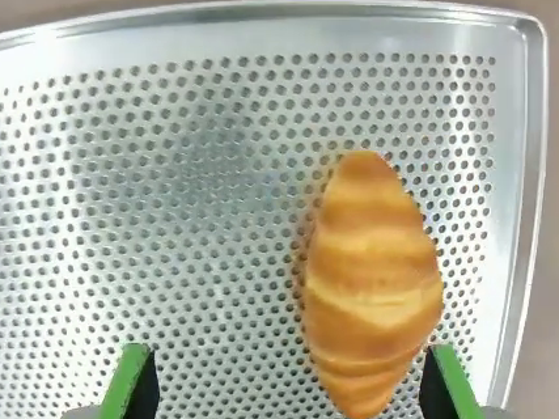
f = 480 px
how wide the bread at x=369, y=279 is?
Around 6.7 centimeters
